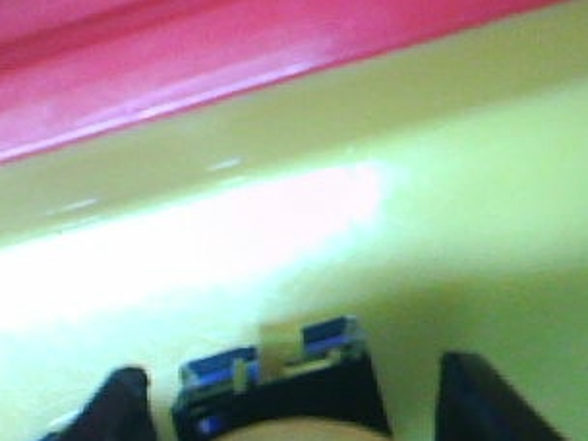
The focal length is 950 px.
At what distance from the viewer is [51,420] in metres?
0.186

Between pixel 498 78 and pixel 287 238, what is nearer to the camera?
pixel 498 78

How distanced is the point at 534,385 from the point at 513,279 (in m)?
0.019

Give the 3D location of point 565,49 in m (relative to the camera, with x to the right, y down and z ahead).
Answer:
(0.042, -0.026, 0.146)

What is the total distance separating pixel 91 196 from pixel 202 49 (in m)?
0.044

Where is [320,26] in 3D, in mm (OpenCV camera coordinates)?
(4, -28, 137)

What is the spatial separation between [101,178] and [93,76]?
0.024 meters

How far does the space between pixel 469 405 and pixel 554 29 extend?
0.209ft

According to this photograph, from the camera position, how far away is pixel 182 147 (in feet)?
0.507

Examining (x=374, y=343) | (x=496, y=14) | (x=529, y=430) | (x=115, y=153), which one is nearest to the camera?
(x=529, y=430)

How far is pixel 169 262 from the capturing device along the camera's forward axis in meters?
0.178

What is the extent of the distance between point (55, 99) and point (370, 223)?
5.9 centimetres

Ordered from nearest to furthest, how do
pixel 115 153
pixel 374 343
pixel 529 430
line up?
pixel 529 430 < pixel 115 153 < pixel 374 343

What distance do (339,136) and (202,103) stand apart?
3.1cm

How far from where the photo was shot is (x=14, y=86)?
0.147m

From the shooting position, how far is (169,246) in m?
0.177

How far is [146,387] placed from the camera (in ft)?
0.350

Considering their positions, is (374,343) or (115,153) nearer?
(115,153)

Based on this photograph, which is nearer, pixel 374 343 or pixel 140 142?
pixel 140 142

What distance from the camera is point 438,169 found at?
0.548 ft

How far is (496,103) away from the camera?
0.530 ft

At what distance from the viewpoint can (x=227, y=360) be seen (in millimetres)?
154

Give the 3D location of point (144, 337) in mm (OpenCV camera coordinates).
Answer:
(-28, 22, 180)
